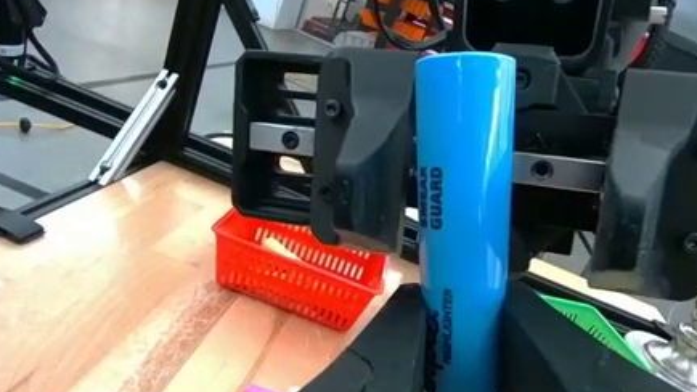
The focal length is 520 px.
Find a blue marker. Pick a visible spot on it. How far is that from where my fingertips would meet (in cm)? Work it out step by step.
Where the fingertips would meet: at (452, 303), depth ≈ 10.9 cm
Blue marker: at (461, 81), depth ≈ 8.4 cm
Forward = object depth - fingertip depth = 8.4 - 10.9 = -2.5 cm
Right of the fingertips ≈ -0.1 cm
Down from the fingertips ≈ -4.0 cm
Total distance = √(forward² + right² + down²) = √((-2.5)² + (-0.1)² + (-4.0)²) = 4.7 cm
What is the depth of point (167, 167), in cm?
61.0
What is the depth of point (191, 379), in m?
0.350
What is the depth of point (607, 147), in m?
0.155
